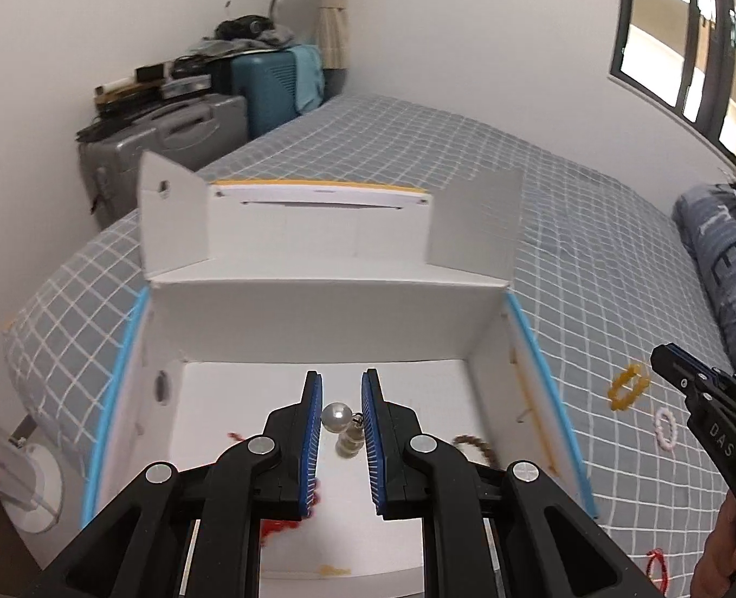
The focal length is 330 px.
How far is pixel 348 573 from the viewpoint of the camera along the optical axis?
0.208 meters

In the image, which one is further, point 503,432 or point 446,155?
point 446,155

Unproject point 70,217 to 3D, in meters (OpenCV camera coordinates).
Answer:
(-0.797, -0.228, 0.610)

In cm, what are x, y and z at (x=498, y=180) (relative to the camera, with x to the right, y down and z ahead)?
(14.4, -12.7, 32.7)

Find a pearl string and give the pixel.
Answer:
(337, 417)

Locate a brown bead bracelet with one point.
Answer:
(476, 444)

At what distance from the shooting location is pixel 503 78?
0.908 m

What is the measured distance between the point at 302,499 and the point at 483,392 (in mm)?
319

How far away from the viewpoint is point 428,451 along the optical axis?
2.91 inches

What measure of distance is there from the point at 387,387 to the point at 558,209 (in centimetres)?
75.0

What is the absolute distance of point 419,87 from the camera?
1052mm

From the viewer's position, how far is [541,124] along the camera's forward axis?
3.141 feet

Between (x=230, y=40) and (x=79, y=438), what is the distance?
108.5 centimetres

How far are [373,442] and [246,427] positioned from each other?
0.249 meters

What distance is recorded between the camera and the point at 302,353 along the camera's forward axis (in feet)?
1.101

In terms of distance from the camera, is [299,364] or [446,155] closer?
[299,364]

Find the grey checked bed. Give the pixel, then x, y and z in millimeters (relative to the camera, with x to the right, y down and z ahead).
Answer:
(587, 252), at (522, -110, 661)

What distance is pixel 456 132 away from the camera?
971mm

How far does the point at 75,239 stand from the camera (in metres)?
0.649

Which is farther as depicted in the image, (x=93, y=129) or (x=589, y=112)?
(x=589, y=112)
